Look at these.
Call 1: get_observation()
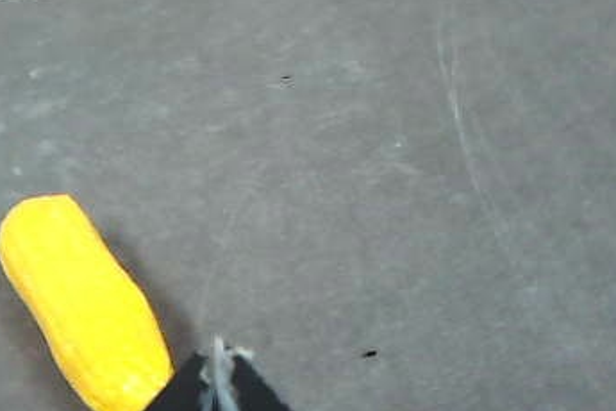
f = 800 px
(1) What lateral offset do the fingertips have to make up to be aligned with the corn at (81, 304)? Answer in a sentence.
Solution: The left-right offset of the corn at (81, 304) with respect to the end effector is 5.0 cm to the left.
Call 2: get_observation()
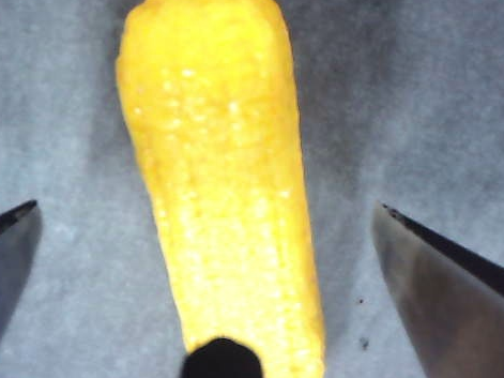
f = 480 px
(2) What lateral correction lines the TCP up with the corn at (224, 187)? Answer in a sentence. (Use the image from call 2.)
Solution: The lateral offset of the corn at (224, 187) from the gripper fingertips is 0.2 cm to the right.
